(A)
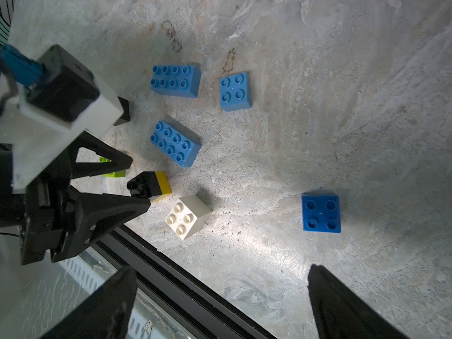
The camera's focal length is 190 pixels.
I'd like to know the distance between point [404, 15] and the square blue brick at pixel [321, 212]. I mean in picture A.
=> 7.1 inches
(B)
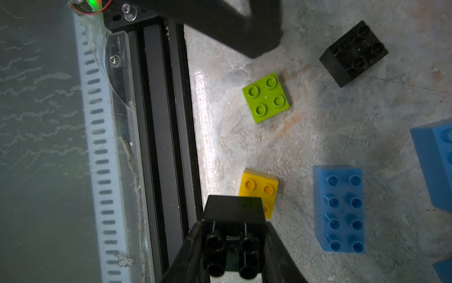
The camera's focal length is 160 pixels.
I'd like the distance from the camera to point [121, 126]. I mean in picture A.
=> 11.1 inches
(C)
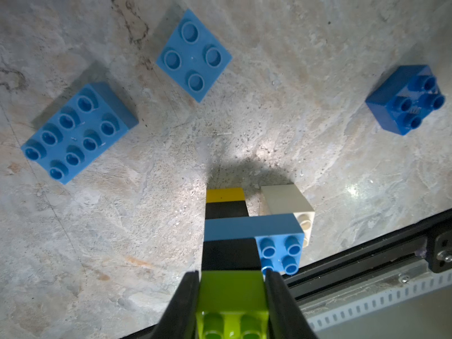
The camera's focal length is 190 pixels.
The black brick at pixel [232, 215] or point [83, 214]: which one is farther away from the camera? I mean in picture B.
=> Point [83, 214]
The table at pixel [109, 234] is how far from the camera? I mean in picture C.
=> 7.0 inches
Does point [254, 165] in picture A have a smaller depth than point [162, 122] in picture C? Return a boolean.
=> False
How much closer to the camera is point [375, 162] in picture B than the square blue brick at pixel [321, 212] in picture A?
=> 1.6 inches
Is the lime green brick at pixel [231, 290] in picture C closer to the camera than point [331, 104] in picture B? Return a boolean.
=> True
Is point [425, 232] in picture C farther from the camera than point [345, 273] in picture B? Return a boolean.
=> True
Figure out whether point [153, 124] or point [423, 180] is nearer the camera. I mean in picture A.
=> Point [423, 180]
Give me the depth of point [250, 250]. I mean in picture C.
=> 3.9 inches
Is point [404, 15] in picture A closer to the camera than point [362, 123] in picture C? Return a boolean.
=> False
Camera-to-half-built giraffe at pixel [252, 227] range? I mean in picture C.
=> 4.6 inches
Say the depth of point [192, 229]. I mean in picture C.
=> 7.1 inches
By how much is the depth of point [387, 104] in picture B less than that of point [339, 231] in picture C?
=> 2.4 inches
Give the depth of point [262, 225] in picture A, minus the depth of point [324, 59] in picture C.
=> 3.5 inches
